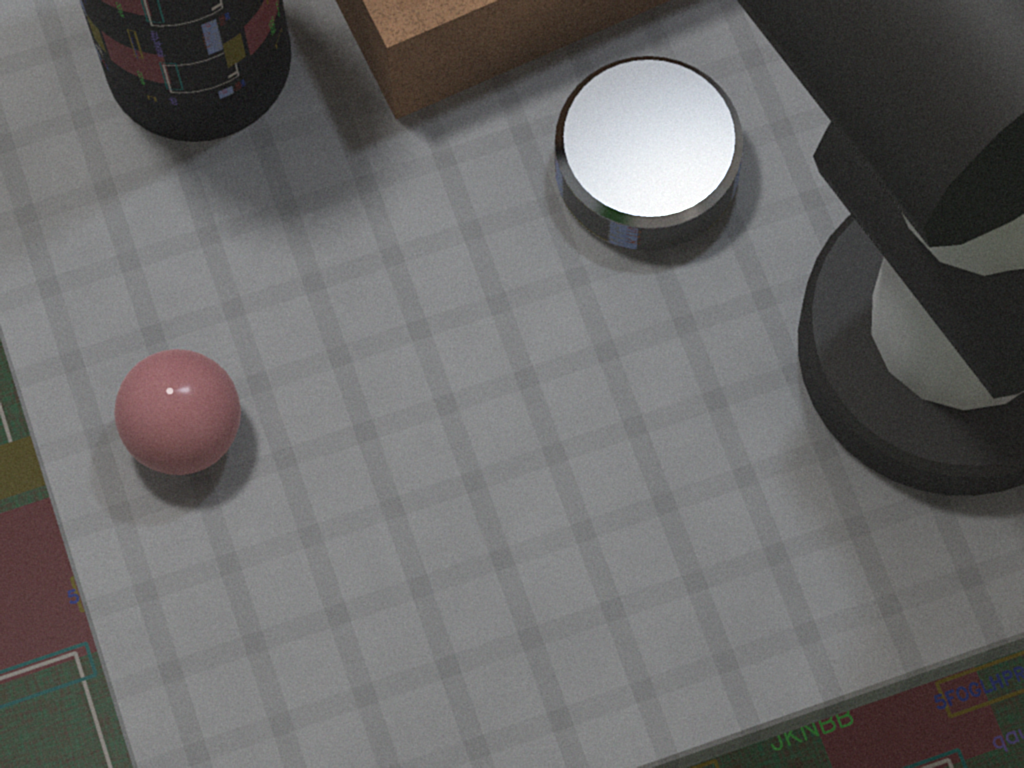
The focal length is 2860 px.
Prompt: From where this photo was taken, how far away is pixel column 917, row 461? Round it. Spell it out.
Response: One hundred twenty-four centimetres.

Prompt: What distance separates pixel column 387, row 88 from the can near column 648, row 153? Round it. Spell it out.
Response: Thirteen centimetres.

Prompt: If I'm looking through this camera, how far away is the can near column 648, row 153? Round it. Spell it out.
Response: One hundred twenty-nine centimetres.

